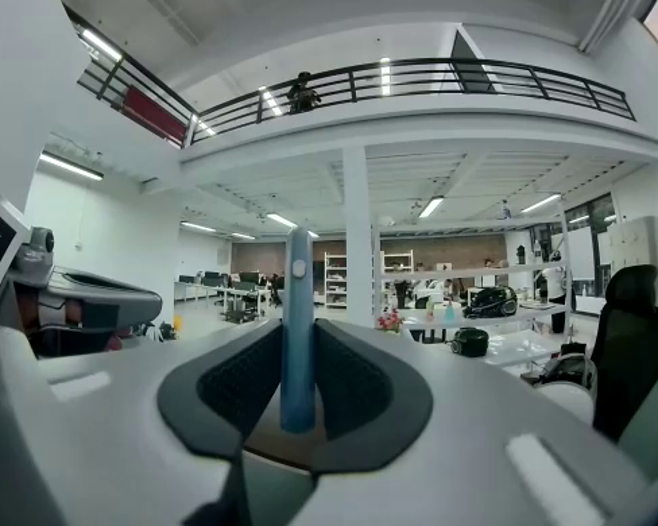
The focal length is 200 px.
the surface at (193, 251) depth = 5.17 meters
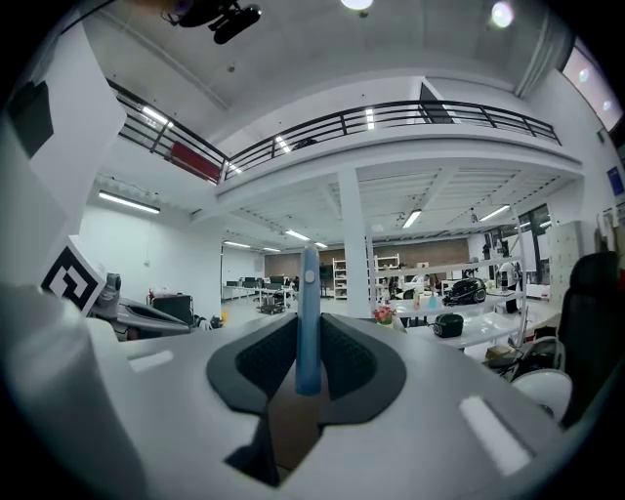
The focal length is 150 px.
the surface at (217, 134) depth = 3.08 meters
